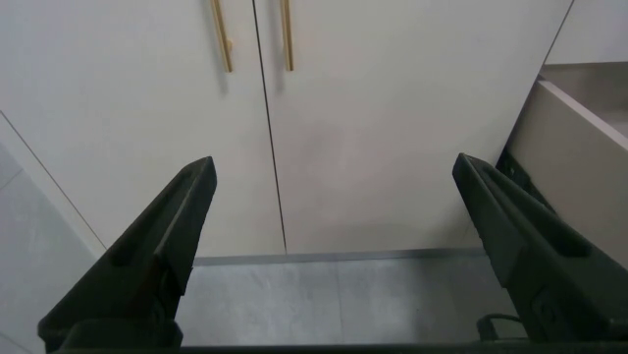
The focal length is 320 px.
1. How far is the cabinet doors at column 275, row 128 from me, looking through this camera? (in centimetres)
That's 52.3 centimetres.
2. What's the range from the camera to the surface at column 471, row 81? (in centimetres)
48.5 centimetres or so.
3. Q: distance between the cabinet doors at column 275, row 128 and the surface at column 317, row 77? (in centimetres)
They're about 11.0 centimetres apart.
